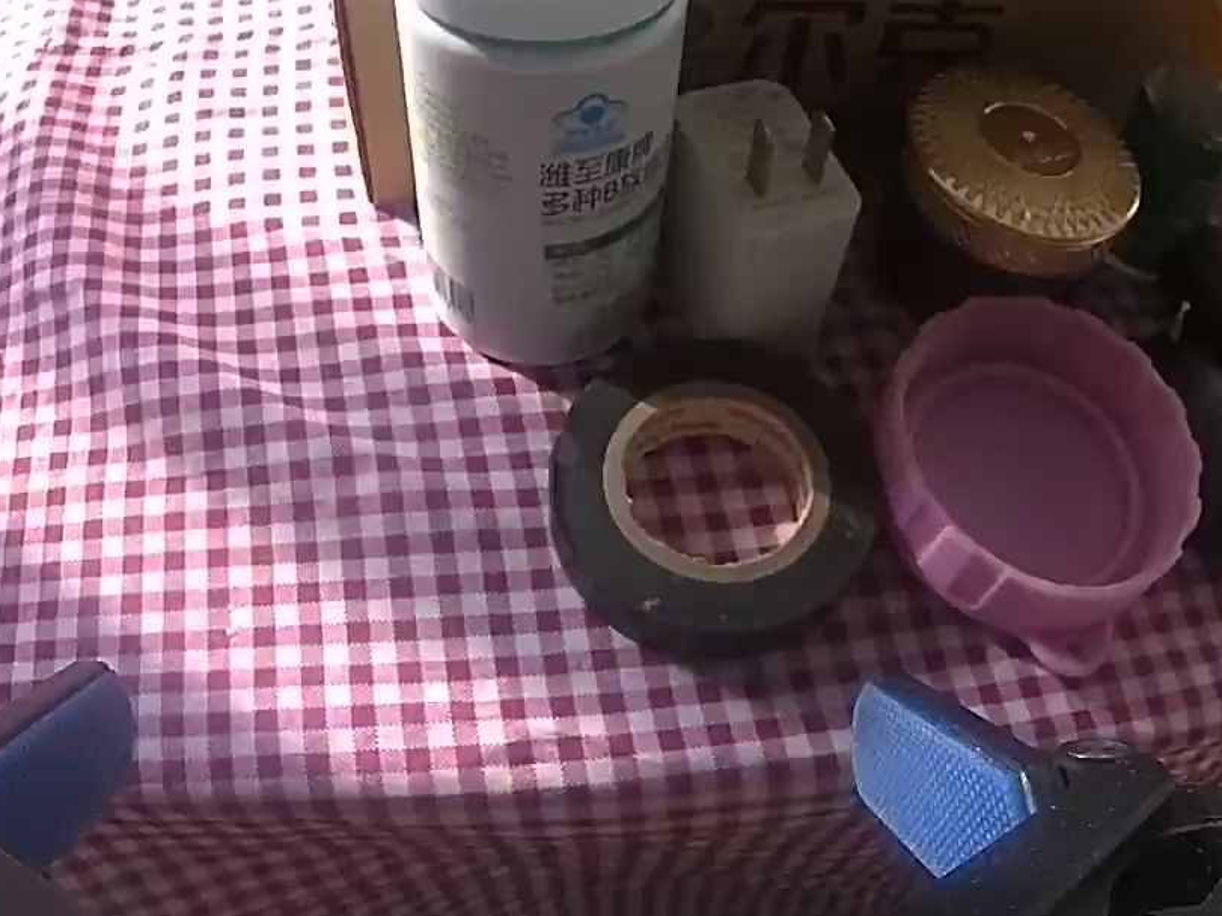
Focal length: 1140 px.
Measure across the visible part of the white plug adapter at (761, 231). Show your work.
Real size ≈ 5.4 cm
Endpoints: (752, 341), (775, 83)
Size in the image = sqrt((775 - 752)^2 + (341 - 83)^2) = 259 px
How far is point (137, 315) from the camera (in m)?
0.246
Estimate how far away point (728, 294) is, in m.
0.219
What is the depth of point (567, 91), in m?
0.177
